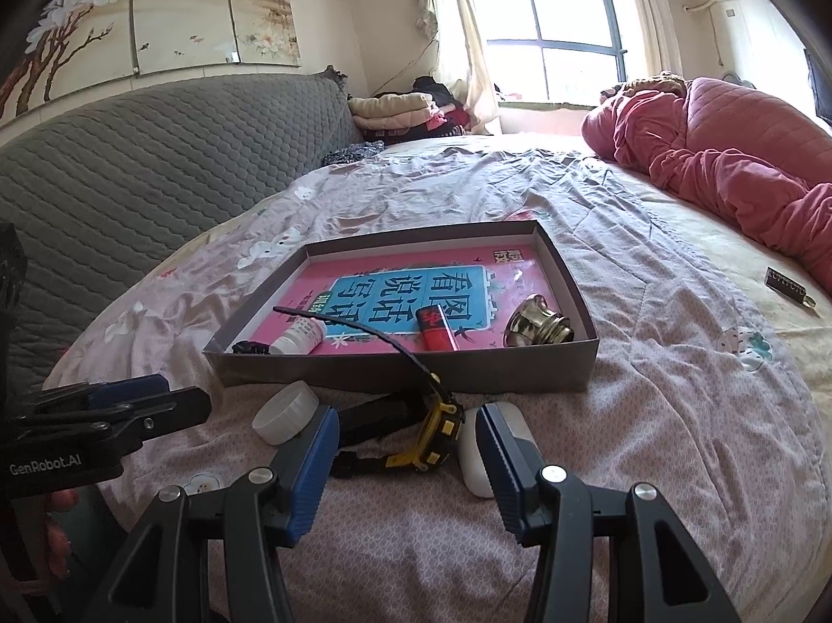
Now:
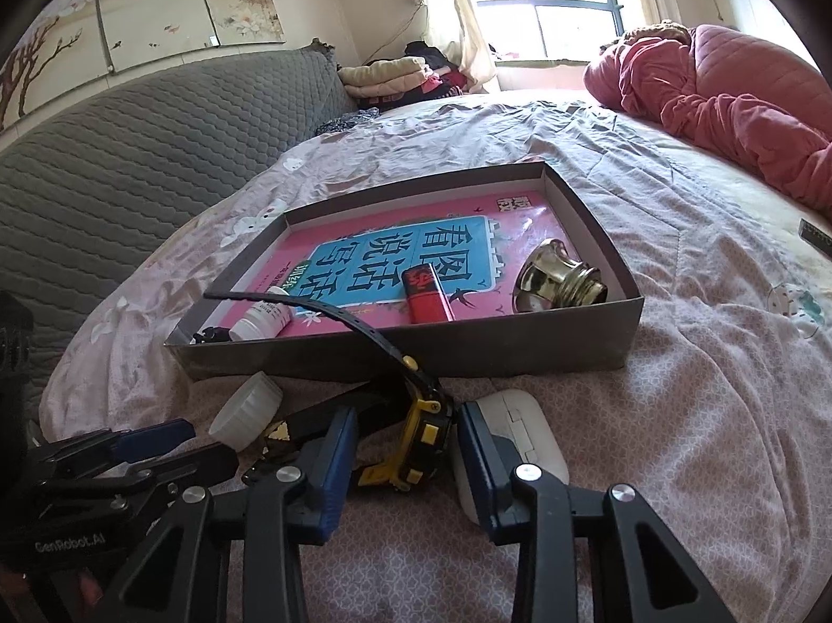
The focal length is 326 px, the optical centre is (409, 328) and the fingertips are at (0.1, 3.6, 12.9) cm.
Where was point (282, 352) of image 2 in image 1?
[317, 367]
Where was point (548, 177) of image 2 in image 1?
[538, 234]
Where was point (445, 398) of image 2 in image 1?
[457, 404]
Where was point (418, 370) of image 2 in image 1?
[441, 383]
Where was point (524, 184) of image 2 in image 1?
[518, 239]
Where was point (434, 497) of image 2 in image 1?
[443, 478]
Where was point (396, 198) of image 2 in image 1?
[407, 243]
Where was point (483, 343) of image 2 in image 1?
[481, 368]
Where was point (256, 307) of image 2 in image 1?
[295, 328]
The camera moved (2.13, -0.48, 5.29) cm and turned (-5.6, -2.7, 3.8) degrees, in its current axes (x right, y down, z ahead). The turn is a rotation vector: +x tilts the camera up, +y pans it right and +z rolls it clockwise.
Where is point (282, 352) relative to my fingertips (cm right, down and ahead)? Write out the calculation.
In image 1: (317, 367)
Lens distortion: too large to triangulate
Depth ≈ 16.4 cm
Right of the camera ≈ -6.8 cm
Down from the camera ≈ 1.3 cm
From the fingertips = (right, down, depth) - fingertips = (-6.8, 1.3, 16.4) - (0.1, 3.6, 12.9) = (-6.9, -2.3, 3.5) cm
Between the fingers? no
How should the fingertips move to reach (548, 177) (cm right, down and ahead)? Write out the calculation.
In image 1: (538, 234)
Lens distortion: too large to triangulate
Depth ≈ 26.5 cm
Right of the camera ≈ 13.2 cm
Down from the camera ≈ -14.4 cm
From the fingertips = (right, down, depth) - fingertips = (13.2, -14.4, 26.5) - (0.1, 3.6, 12.9) = (13.1, -18.0, 13.6) cm
Between the fingers? no
